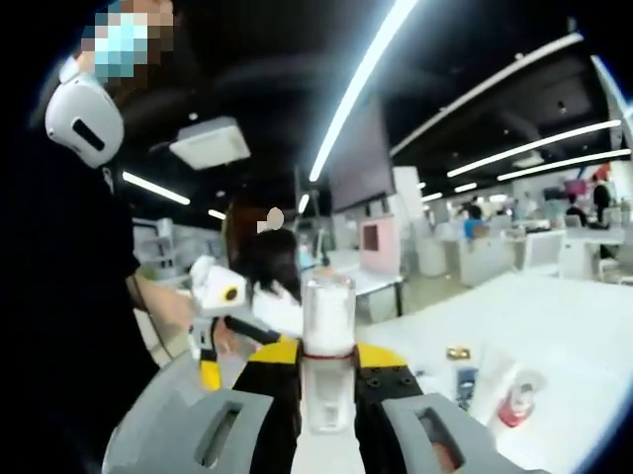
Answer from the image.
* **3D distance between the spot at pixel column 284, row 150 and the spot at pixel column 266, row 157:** 39 centimeters
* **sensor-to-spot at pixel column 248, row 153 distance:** 272 centimeters
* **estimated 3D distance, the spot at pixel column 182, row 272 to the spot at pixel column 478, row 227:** 663 centimeters
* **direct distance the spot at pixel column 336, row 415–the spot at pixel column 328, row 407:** 1 centimeter
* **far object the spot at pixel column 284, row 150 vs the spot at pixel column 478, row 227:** The spot at pixel column 284, row 150
